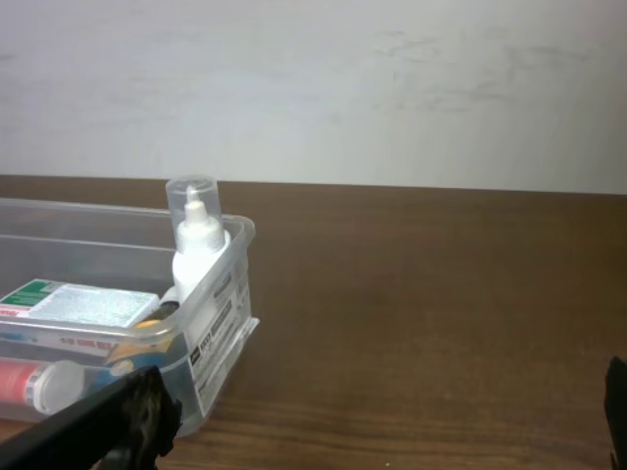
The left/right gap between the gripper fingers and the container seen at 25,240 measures 11.7 inches left.
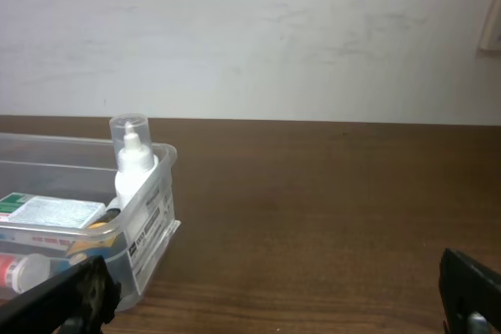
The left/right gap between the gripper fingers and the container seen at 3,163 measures 11.8 inches left.
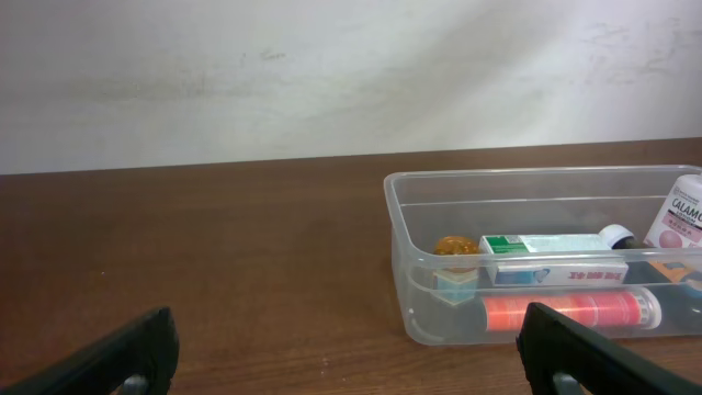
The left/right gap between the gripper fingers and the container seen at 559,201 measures 8.5 inches right.
